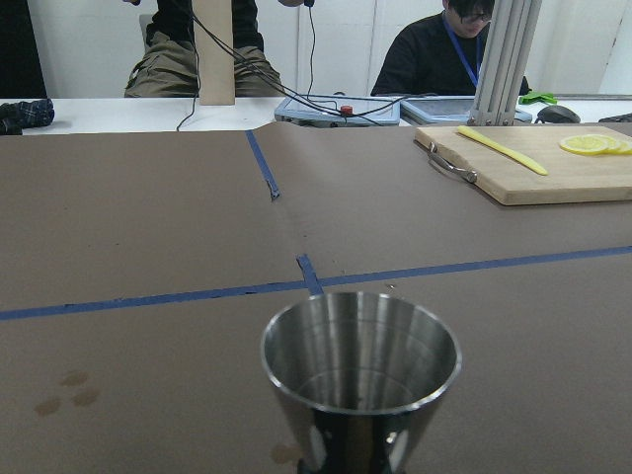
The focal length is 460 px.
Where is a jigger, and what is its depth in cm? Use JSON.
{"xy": [360, 365], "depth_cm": 20.5}
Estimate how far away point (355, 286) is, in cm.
34.3
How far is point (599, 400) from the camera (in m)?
0.256
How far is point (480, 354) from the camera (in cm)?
28.5
